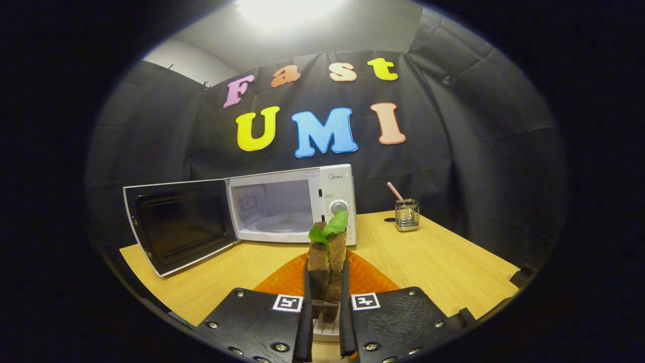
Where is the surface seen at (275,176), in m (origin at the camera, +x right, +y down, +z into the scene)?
(-0.148, -0.038, 0.445)

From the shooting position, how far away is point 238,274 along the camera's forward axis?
0.979ft

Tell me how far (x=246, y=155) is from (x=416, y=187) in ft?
3.316

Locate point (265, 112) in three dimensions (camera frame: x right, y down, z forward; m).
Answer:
(-0.394, -0.547, 0.890)

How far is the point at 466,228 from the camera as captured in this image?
56.5cm

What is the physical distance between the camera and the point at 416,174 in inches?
30.97

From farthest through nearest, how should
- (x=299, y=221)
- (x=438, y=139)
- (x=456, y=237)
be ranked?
(x=438, y=139) > (x=299, y=221) > (x=456, y=237)

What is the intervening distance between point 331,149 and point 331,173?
0.495 m

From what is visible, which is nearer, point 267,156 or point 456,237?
point 456,237

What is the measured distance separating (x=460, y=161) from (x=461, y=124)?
0.690 ft

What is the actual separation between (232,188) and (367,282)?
1.712 ft

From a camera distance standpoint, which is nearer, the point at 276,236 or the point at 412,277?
the point at 412,277

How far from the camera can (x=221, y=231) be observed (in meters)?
0.438

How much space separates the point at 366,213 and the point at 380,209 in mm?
79

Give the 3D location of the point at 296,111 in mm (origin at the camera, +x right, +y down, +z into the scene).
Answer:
(-187, -518, 866)

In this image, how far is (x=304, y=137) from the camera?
0.867 metres

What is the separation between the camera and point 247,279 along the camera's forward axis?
0.284 meters

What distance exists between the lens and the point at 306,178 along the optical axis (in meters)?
0.435

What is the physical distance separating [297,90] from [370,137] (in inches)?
22.91

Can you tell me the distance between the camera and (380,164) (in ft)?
2.716

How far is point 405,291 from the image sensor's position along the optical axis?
62 mm

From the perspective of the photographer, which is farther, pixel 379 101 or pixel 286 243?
pixel 379 101

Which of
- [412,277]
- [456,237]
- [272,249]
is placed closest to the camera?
[412,277]
